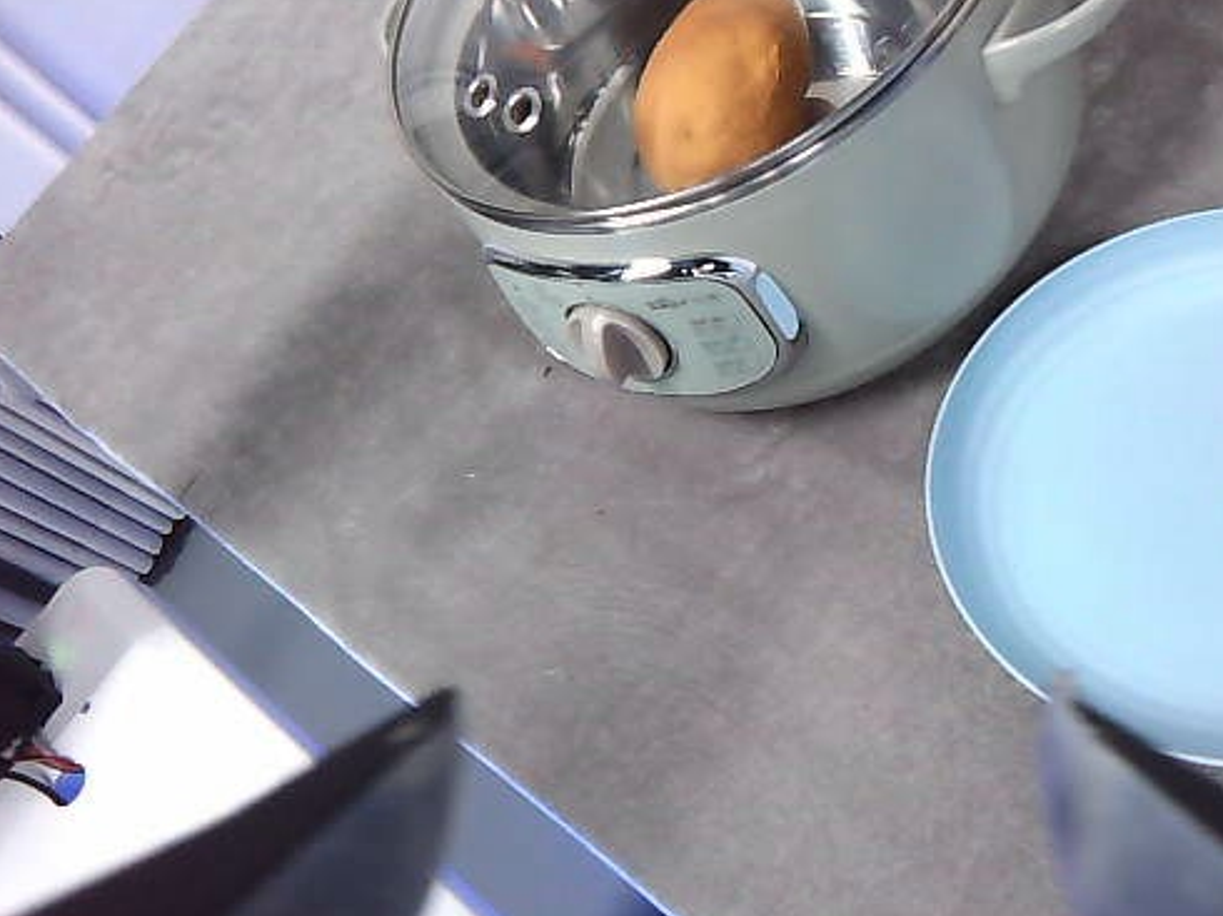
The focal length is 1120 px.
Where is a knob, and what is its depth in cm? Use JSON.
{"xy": [620, 348], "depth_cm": 39.6}
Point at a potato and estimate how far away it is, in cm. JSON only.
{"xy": [720, 98], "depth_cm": 41.5}
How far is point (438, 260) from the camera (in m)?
0.587
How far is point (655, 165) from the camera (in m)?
0.431
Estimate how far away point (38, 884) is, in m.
0.507
